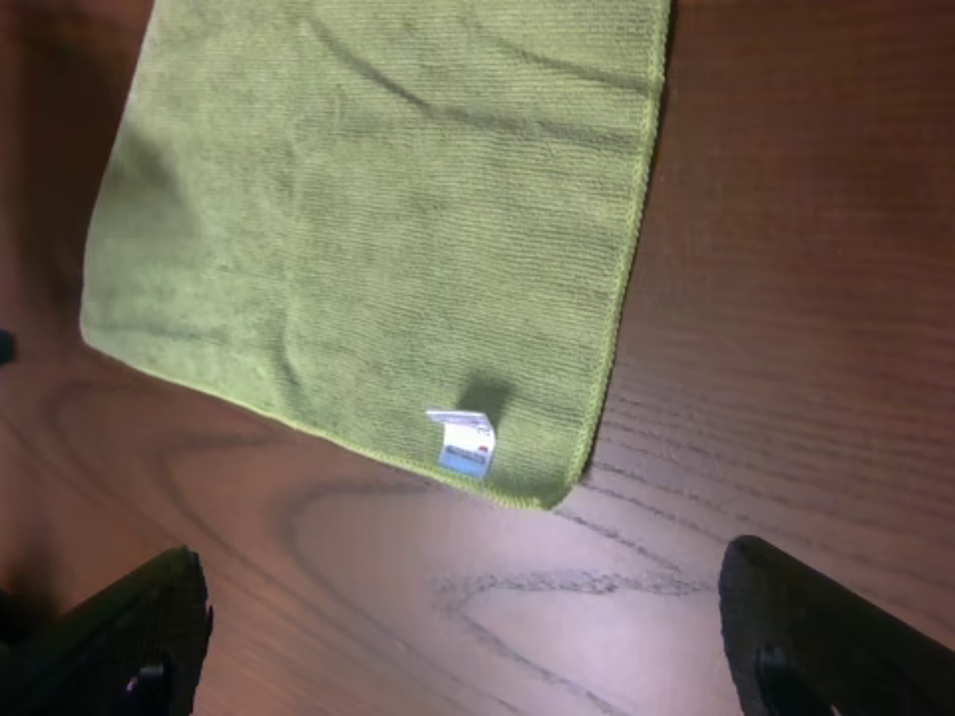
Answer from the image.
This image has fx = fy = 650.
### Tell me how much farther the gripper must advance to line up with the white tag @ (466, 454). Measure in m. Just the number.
0.140

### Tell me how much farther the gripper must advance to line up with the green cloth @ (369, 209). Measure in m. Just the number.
0.189

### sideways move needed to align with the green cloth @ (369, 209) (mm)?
34 left

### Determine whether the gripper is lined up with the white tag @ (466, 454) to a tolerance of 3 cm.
No

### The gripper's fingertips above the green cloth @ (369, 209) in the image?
No

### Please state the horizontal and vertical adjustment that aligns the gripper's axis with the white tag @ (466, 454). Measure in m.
0.006 right, 0.067 down

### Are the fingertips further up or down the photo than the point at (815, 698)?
Up

